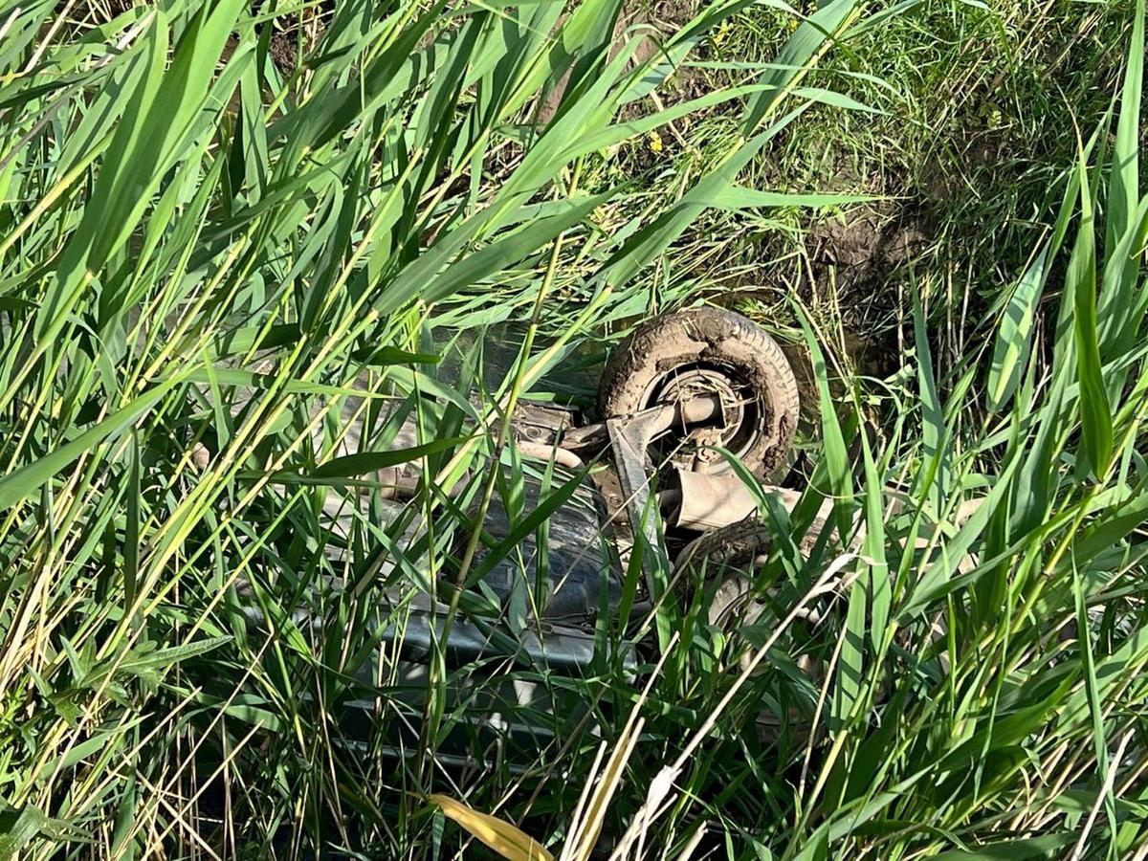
**Estimate the real-world distance between the point at (850,725) and the green leaf at (1089,340).**
approx. 0.77 m

**Depth of the green leaf at (1089,340) from the viewer?**
approx. 3.08 m

**So how far is the point at (348,628) from the point at (130,274)?**
approx. 0.79 m

**Where along the depth axis is the point at (348,628), counting from the camera?**
approx. 3.51 m

**Is the point at (850,725) more distant from the camera than 7 m? Yes or no?**
no

**What's the camera depth reading for the point at (138,264)?**
approx. 3.11 m

**Need depth of the point at (130,274) from the camera.**
approx. 3.14 m

